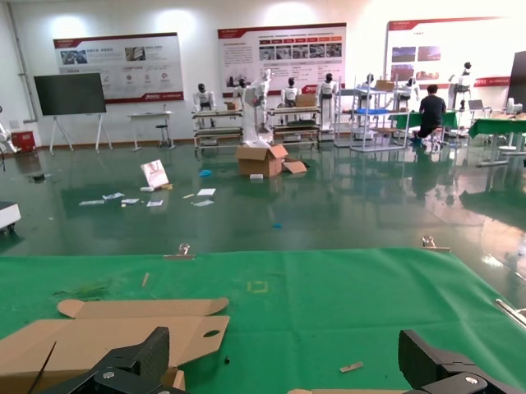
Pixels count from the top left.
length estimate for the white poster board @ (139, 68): 98 inches
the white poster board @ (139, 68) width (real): 53 inches
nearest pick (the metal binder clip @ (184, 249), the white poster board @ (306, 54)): The metal binder clip
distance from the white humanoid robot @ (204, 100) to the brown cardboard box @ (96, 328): 281 inches
